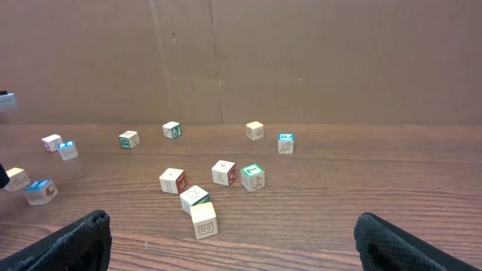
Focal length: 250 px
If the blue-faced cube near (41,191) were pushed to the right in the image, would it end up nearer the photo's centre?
yes
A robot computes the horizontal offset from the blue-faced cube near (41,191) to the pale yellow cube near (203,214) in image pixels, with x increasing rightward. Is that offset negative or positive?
positive
